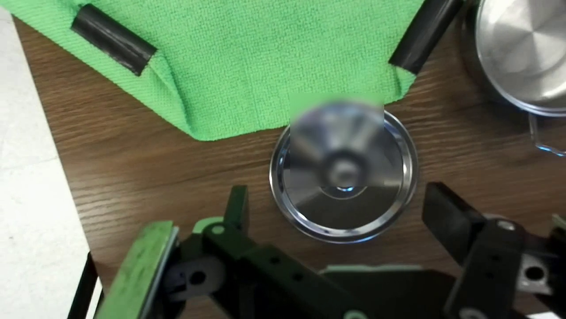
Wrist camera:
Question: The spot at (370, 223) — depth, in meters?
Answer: 0.222 m

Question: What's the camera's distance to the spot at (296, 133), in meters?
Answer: 0.217 m

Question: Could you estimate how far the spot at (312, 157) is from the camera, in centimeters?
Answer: 21.8 cm

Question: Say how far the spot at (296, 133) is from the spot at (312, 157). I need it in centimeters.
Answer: 1.9 cm

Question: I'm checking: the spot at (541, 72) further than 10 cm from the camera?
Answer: Yes

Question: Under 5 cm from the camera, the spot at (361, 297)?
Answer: No

